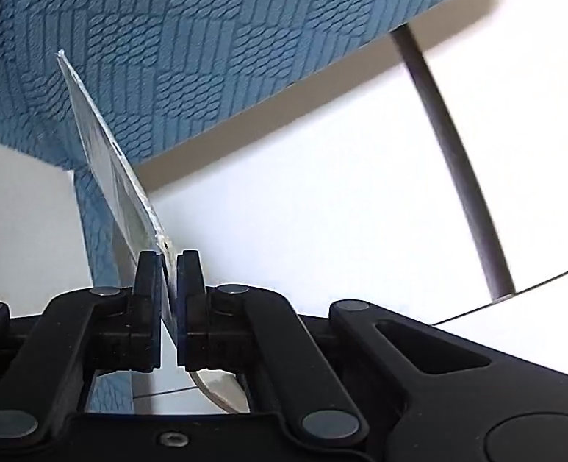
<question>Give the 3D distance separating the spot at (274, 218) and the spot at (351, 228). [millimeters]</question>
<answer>Approximately 88 mm.</answer>
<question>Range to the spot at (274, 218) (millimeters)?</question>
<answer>I'd estimate 602 mm.</answer>
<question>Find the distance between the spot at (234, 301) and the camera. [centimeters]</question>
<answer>That's 10.8 cm.</answer>
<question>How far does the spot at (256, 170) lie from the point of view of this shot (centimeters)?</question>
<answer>62.2 cm.</answer>
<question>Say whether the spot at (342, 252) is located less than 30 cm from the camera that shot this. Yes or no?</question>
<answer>no</answer>
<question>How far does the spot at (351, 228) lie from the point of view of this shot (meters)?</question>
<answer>0.570 m.</answer>
